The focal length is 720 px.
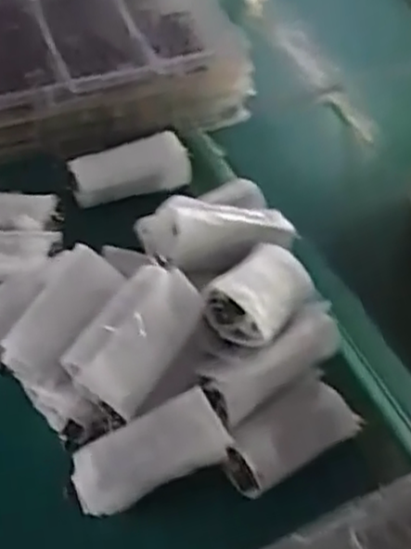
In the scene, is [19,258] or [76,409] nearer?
[76,409]

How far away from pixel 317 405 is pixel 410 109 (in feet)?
1.864

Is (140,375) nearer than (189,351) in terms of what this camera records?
Yes

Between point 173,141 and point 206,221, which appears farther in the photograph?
point 173,141

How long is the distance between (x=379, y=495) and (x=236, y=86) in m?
0.478

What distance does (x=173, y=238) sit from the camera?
0.632 m

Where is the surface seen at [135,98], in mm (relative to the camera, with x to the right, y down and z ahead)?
(-74, -186, 756)

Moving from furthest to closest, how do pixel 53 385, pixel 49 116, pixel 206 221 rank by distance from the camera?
pixel 49 116 → pixel 206 221 → pixel 53 385

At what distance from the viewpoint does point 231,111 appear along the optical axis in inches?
32.91

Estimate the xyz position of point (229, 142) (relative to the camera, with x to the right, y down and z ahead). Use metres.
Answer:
(0.028, -0.159, 0.872)

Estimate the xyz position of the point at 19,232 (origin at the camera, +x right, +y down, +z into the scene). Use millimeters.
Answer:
(-171, -39, 651)

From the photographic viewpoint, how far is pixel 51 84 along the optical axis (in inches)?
28.27

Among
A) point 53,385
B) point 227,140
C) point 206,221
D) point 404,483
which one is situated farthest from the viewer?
point 227,140

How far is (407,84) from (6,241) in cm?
60.7

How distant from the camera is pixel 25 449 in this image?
642 mm

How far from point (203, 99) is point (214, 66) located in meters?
0.048

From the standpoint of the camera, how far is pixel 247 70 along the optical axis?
0.784m

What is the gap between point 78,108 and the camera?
2.418 ft

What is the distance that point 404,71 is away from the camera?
3.262ft

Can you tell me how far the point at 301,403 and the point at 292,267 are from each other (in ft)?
0.397

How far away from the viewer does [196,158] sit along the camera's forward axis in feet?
2.471

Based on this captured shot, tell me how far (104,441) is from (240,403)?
10.9cm

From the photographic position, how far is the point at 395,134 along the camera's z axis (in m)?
1.015
